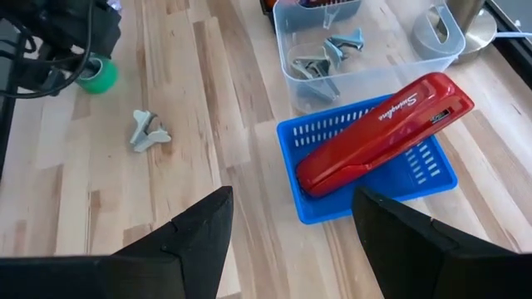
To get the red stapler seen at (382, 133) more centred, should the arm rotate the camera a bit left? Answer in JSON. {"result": "no"}
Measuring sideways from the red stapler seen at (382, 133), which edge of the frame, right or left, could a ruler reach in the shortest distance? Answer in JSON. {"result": "right"}
